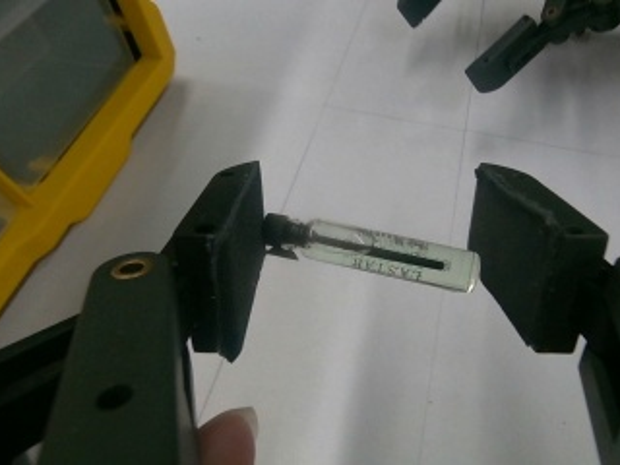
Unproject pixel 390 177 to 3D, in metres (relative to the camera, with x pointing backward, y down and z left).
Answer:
(-0.243, -0.032, -0.047)

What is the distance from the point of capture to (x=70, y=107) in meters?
0.237

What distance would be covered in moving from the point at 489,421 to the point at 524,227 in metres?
0.120

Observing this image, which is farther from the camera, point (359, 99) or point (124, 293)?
point (359, 99)

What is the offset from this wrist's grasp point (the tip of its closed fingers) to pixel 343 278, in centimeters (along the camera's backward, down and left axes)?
(-10.4, 2.7, -0.5)

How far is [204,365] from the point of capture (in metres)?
0.193

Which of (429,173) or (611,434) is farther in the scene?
(429,173)

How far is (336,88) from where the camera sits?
288mm

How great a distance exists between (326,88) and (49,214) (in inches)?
7.14

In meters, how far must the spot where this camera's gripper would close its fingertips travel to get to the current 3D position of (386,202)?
0.131

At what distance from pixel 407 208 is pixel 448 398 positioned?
0.101m

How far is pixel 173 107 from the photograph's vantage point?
0.941 feet

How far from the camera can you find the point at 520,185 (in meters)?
0.094

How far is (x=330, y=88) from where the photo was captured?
0.288 m

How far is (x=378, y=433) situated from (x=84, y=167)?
19.8cm

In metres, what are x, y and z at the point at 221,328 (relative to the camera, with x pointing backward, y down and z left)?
(-0.085, 0.019, 0.017)

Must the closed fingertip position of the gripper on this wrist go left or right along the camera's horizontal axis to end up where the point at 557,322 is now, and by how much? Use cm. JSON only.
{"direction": "right", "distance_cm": 3.7}

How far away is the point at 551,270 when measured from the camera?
7.7 centimetres

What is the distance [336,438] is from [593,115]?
0.827 ft

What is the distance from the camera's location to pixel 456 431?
0.555 ft

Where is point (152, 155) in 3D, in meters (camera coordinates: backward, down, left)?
(-0.264, -0.047, 0.096)

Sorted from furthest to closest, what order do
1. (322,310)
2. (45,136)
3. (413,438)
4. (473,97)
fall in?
(473,97) → (45,136) → (322,310) → (413,438)

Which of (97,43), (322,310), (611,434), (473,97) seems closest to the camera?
(611,434)

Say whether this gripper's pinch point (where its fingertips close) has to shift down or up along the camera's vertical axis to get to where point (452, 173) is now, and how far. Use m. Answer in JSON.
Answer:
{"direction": "up", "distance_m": 0.030}

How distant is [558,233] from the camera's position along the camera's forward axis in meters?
0.075

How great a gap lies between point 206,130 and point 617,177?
251mm
